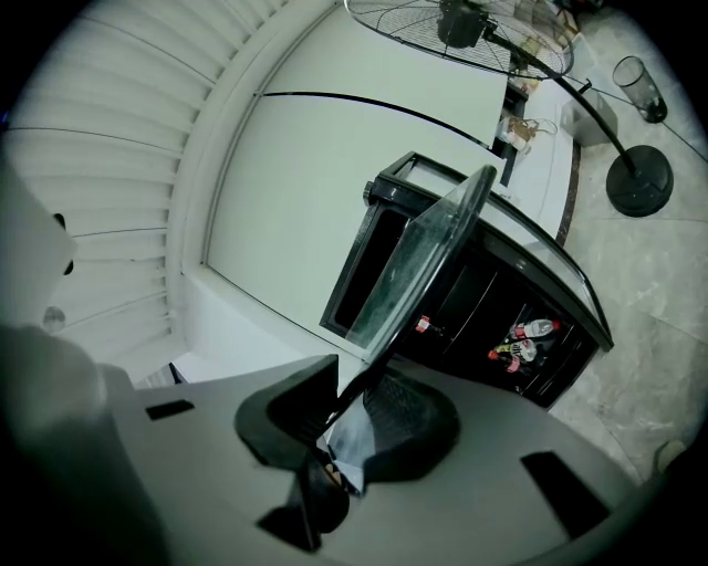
The surface at (204, 346) sits 149.7 cm from the camera.
The surface at (326, 199) sits 103.0 cm from the camera.
The surface at (210, 357) sits 151.1 cm from the camera.
The surface at (288, 243) sits 116.5 cm from the camera.
The surface at (219, 201) sits 126.1 cm from the camera.
The surface at (251, 189) sits 114.3 cm from the camera.
From the viewpoint of this photo, the surface at (346, 236) is 105.7 cm away.
The straight-line distance between the surface at (346, 236) and the surface at (210, 357) is 210.8 cm.
